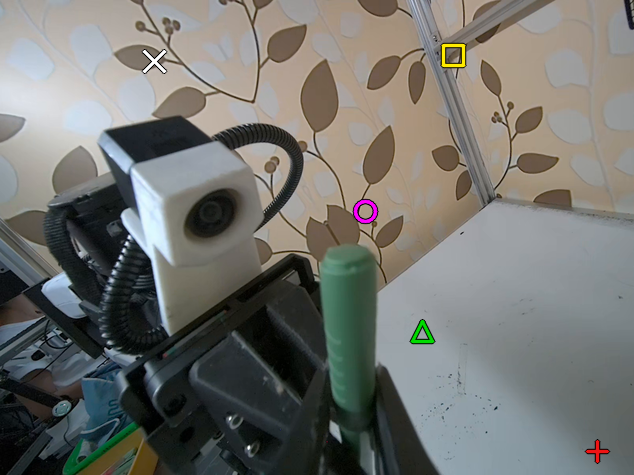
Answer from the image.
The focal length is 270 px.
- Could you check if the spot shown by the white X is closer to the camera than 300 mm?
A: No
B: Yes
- A
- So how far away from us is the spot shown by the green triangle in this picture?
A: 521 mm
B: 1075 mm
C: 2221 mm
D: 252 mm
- A
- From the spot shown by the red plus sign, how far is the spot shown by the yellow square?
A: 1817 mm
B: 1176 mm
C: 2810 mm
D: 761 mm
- D
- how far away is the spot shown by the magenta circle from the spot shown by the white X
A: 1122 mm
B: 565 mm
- B
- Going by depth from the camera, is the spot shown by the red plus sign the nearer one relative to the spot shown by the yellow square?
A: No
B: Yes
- B
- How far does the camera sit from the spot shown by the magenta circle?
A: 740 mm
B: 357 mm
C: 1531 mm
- A
